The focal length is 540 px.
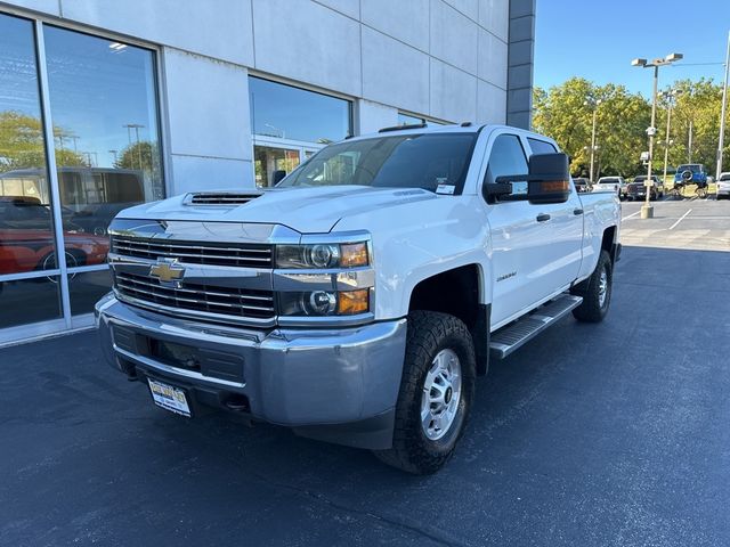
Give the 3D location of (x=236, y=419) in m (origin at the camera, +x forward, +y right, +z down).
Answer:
(2.85, -0.68, 0.78)

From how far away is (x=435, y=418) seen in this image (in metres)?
3.06

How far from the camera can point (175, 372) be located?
2.71 meters

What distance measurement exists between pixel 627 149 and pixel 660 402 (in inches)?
2580

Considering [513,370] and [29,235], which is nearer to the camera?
[513,370]

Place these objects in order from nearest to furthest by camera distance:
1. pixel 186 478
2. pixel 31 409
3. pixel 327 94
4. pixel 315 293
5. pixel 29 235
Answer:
pixel 315 293, pixel 186 478, pixel 31 409, pixel 29 235, pixel 327 94

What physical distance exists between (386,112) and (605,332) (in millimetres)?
6986

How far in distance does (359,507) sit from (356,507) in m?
0.02

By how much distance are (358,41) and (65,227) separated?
6400 millimetres

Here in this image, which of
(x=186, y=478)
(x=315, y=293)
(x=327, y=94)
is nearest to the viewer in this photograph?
(x=315, y=293)

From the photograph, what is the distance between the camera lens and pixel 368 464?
3.22 meters

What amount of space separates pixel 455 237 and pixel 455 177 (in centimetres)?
65

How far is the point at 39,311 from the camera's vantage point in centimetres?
617

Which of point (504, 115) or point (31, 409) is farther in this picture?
point (504, 115)

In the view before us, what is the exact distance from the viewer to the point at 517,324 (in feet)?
14.5

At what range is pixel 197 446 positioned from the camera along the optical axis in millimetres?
3467

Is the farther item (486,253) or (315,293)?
(486,253)

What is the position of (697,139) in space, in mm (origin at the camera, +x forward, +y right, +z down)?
(68312, 42251, -17031)

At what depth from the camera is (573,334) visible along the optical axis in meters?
5.98

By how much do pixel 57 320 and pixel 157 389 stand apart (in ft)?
13.5

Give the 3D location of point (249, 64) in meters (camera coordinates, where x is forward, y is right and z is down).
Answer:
(8.02, -1.73, -3.12)

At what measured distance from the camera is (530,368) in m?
4.87

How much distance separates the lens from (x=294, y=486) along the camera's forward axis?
2986 mm
